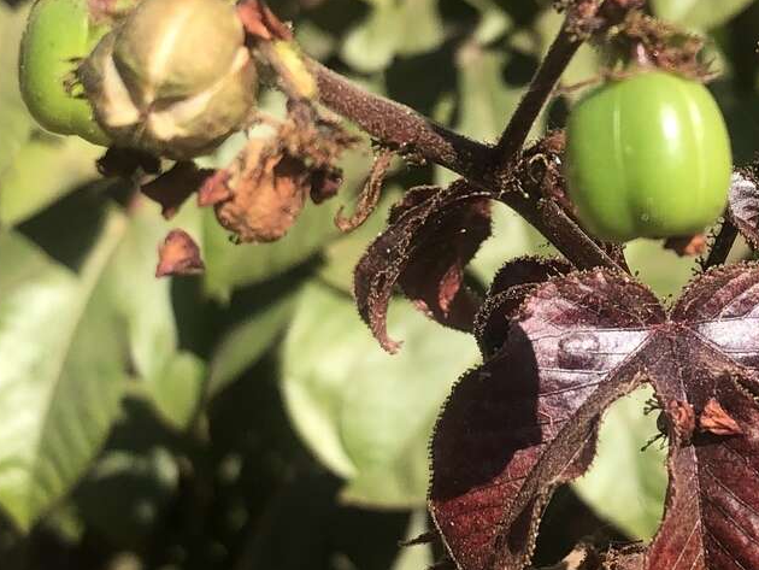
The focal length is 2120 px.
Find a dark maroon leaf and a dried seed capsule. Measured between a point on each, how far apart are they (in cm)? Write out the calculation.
Dark maroon leaf: pixel (715, 421), depth ≈ 15.6 cm
Dried seed capsule: pixel (171, 75), depth ≈ 14.1 cm
Offset across the image ≈ 4.4 cm
Depth offset = 15.6 − 14.1 = 1.5 cm
Straight-line distance = √(offset across the image² + depth offset²) = √(4.4² + 1.5²) = 4.6 cm
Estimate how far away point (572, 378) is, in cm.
15.7
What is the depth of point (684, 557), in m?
0.15
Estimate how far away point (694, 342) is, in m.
0.16
